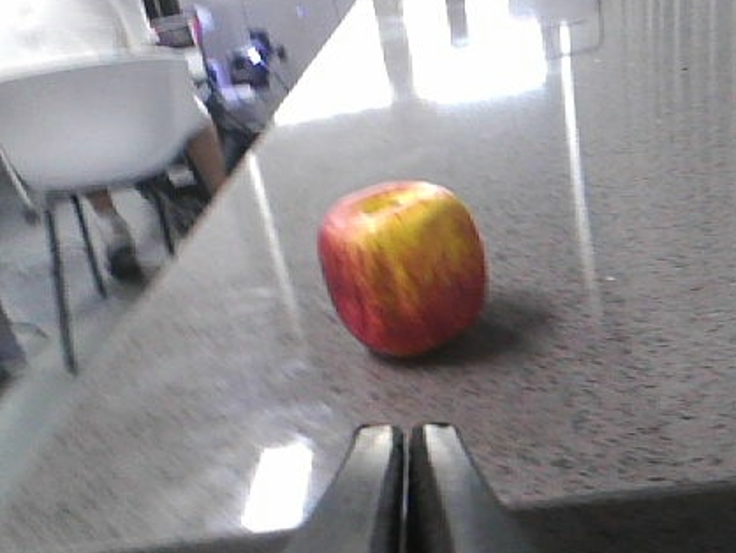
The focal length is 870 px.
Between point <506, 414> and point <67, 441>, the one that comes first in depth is point <506, 414>.
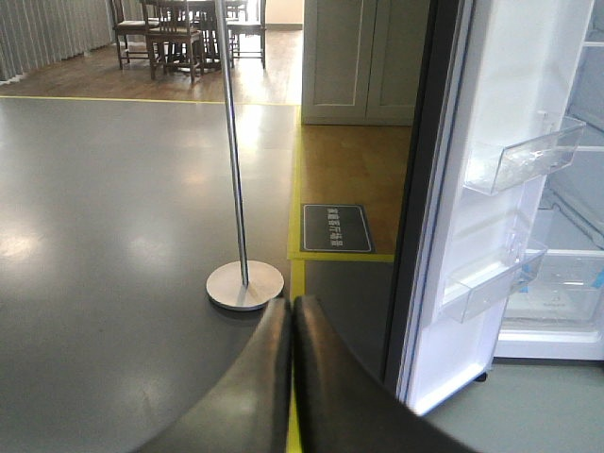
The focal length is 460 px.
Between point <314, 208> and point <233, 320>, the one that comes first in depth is point <233, 320>.
